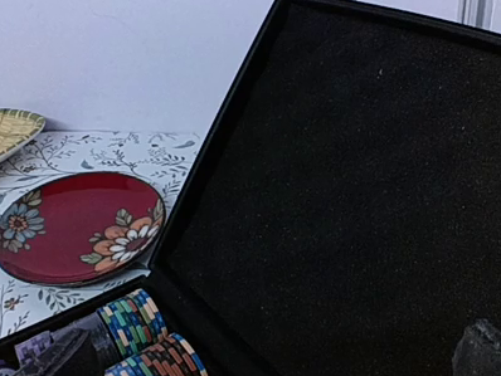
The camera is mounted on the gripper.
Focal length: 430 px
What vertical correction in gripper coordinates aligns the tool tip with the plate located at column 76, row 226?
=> The gripper's vertical error to the plate located at column 76, row 226, expressed in its own frame, is 13.4 cm down.
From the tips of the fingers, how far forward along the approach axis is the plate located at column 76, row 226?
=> The fingertips would draw even with the plate located at column 76, row 226 after a forward move of 21.8 cm.
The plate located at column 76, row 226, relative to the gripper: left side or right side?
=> From the hand's current position, the plate located at column 76, row 226 is to the left.
